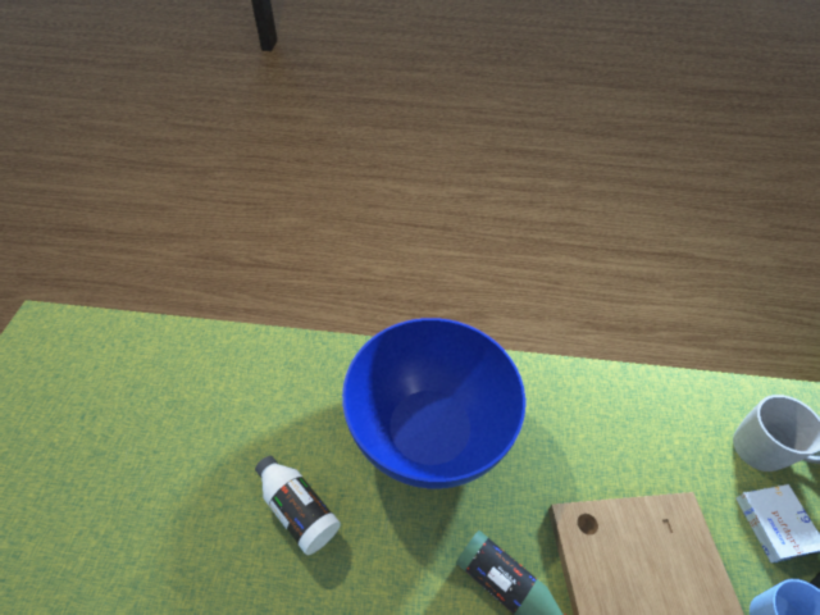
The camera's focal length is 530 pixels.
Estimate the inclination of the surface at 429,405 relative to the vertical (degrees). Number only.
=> 90
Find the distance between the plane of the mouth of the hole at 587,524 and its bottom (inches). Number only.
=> 0.8
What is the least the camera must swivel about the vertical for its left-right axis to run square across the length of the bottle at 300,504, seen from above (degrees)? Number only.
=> 44
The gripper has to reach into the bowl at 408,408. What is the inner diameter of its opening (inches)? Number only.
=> 9.7
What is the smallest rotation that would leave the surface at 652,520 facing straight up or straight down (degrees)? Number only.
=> 0
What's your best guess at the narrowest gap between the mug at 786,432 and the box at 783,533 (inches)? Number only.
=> 0.9
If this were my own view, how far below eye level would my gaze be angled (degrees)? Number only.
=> 52
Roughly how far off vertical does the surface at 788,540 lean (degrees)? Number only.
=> 90
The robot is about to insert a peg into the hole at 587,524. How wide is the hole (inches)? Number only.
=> 1.1
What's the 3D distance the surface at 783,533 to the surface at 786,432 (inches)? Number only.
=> 6.4
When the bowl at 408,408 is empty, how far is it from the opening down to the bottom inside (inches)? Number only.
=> 4.3
